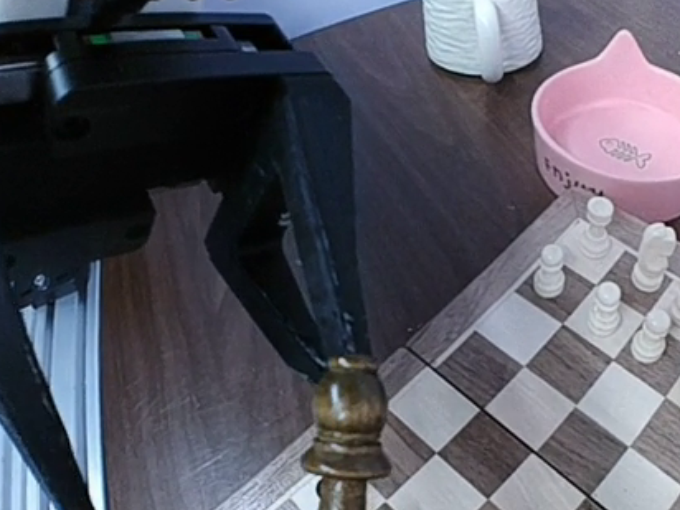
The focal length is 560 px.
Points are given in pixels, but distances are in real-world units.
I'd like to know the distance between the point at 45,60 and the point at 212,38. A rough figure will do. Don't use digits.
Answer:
forty millimetres
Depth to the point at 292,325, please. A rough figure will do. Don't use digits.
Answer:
one hundred forty-two millimetres
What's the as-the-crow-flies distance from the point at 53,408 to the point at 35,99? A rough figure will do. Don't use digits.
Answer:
sixty-seven millimetres
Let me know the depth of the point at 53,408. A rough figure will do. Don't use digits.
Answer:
eighty-two millimetres
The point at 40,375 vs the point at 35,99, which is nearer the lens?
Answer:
the point at 40,375
